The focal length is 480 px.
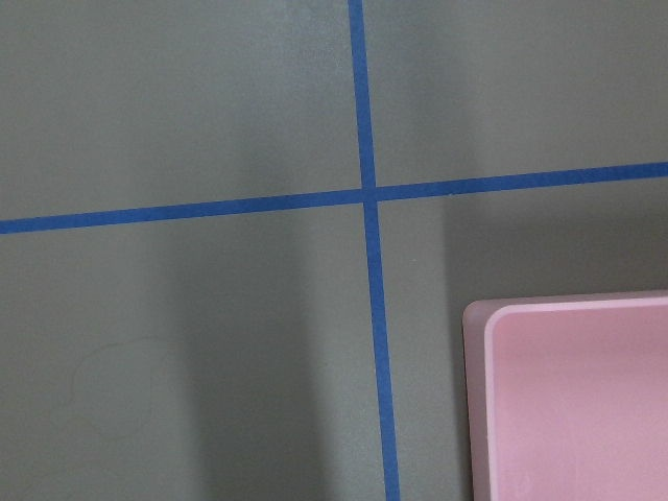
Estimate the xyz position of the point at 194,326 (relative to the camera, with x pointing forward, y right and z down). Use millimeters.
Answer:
(350, -102, 56)

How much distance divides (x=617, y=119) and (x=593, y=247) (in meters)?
0.090

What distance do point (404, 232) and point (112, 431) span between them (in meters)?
0.258

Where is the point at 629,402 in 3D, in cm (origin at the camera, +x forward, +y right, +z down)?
(33.0, 20.2, 10.5)

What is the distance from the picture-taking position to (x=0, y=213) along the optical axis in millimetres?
356

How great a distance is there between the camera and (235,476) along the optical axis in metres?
0.350

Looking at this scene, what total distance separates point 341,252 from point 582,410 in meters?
0.199

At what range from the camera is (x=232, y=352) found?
1.144 ft

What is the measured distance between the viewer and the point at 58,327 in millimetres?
355

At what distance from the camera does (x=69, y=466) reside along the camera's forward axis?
35.6cm

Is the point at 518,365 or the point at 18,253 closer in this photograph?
the point at 518,365

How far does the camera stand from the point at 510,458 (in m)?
0.335

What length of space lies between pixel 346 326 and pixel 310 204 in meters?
0.091

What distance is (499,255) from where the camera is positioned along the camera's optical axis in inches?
13.28

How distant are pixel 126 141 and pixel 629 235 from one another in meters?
0.361

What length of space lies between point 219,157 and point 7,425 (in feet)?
0.838

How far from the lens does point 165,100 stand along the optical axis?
0.348 metres

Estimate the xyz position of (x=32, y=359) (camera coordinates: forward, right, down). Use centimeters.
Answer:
(35.6, -22.4, 8.2)

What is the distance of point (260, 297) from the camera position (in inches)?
13.66
